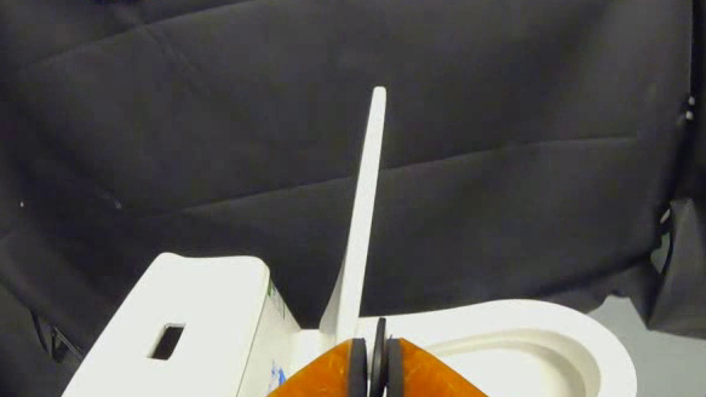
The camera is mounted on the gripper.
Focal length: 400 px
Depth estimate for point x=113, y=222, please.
about 73.6 centimetres
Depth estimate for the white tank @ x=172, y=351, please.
about 38.6 centimetres
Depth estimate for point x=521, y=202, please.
about 82.8 centimetres
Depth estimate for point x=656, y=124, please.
about 76.9 centimetres
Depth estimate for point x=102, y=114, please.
about 62.9 centimetres
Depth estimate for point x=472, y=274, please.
about 90.6 centimetres
